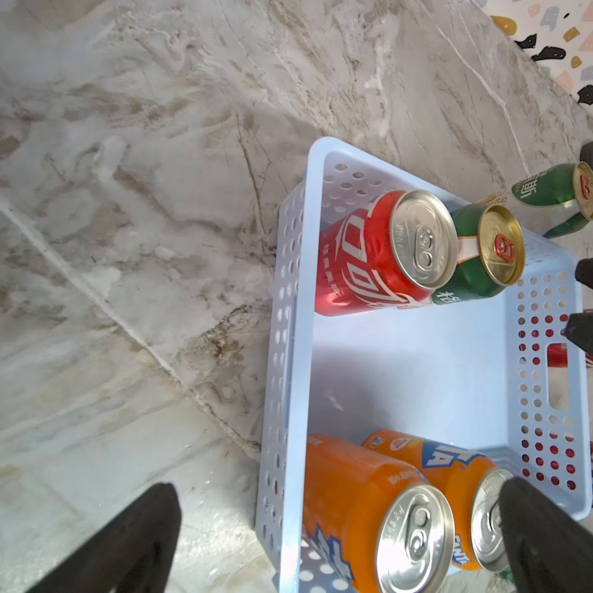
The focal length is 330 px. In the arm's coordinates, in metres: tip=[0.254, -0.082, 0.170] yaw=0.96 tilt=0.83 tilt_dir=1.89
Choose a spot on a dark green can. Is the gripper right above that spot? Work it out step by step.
Dark green can: pixel (490, 264)
Going straight down, the gripper lands at: (210, 422)
Offset right in the image ≈ 0.146 m
Offset up in the image ≈ 0.098 m
Image right, in the arm's axes = (cos(yaw), sin(yaw)) = (cos(0.96), sin(0.96)) = (0.574, 0.819)
Image up, in the arm's axes = (-sin(yaw), cos(yaw)) = (-0.819, 0.574)
Move = offset right × image right + offset up × image up = 0.146 × (0.574, 0.819) + 0.098 × (-0.819, 0.574) = (0.004, 0.176) m
New position = tip + move = (0.254, -0.082) + (0.004, 0.176) = (0.258, 0.094) m
Length of the move = √(0.004² + 0.176²) = 0.176 m
Lined up (within 0.02 m)? 0.176 ≥ 0.02, so no
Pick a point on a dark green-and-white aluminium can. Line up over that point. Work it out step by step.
Dark green-and-white aluminium can: pixel (556, 204)
Going straight down, the gripper lands at: (210, 422)
Offset right in the image ≈ 0.275 m
Offset up in the image ≈ 0.174 m
Image right, in the arm's axes = (cos(yaw), sin(yaw)) = (cos(0.96), sin(0.96)) = (0.574, 0.819)
Image up, in the arm's axes = (-sin(yaw), cos(yaw)) = (-0.819, 0.574)
Move = offset right × image right + offset up × image up = 0.275 × (0.574, 0.819) + 0.174 × (-0.819, 0.574) = (0.015, 0.325) m
New position = tip + move = (0.254, -0.082) + (0.015, 0.325) = (0.269, 0.243) m
Length of the move = √(0.015² + 0.325²) = 0.325 m
Lined up already (within 0.02 m)? 0.325 ≥ 0.02, so no
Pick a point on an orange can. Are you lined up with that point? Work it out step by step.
Orange can: pixel (378, 520)
Going straight down, the gripper lands at: (210, 422)
Offset right in the image ≈ 0.055 m
Offset up in the image ≈ -0.033 m
Image right, in the arm's axes = (cos(yaw), sin(yaw)) = (cos(0.96), sin(0.96)) = (0.574, 0.819)
Image up, in the arm's axes = (-sin(yaw), cos(yaw)) = (-0.819, 0.574)
Move = offset right × image right + offset up × image up = 0.055 × (0.574, 0.819) + (-0.033) × (-0.819, 0.574) = (0.059, 0.026) m
New position = tip + move = (0.254, -0.082) + (0.059, 0.026) = (0.313, -0.056) m
Length of the move = √(0.059² + 0.026²) = 0.064 m
Lined up (within 0.02 m)? 0.064 ≥ 0.02, so no
